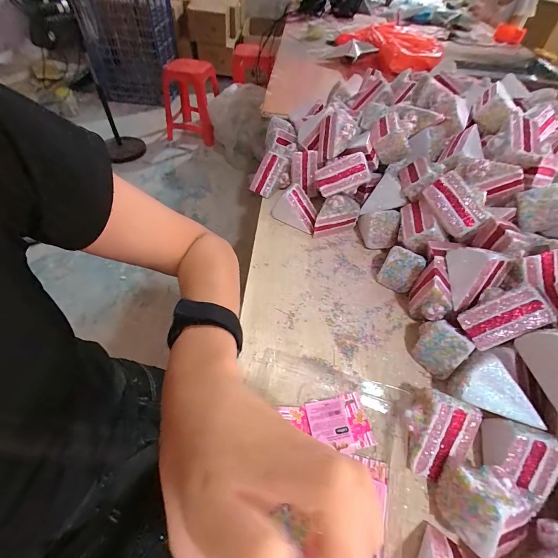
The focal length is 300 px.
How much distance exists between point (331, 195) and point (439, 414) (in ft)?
1.211

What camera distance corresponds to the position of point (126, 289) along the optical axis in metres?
1.295

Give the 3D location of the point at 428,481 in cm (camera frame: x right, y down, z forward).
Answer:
(16.0, 21.7, 32.1)

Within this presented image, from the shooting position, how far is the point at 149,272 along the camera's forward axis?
4.310ft

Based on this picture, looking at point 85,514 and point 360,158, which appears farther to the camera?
point 360,158

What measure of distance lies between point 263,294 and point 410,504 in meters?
0.305

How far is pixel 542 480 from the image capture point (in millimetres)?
299

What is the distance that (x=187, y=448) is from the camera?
0.157 metres

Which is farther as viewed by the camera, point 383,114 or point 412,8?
point 412,8

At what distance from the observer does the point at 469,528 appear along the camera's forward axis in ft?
0.868

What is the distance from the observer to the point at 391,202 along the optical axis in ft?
1.710

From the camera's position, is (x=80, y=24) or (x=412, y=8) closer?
(x=80, y=24)

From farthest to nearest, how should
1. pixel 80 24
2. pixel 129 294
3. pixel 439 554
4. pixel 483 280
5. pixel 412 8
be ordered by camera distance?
pixel 412 8 > pixel 80 24 > pixel 129 294 > pixel 483 280 > pixel 439 554

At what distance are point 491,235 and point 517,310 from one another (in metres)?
0.111

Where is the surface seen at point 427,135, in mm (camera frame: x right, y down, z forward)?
(263, -255, 531)

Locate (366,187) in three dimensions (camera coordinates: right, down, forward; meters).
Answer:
(0.159, -0.165, 0.544)

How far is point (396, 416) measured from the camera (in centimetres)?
36.1

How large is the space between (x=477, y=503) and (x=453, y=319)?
0.209 metres

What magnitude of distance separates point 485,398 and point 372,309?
172 mm

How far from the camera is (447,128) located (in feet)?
1.833

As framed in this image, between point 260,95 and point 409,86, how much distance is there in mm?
1374

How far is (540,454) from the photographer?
0.984 feet

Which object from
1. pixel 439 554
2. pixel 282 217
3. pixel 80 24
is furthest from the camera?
pixel 80 24
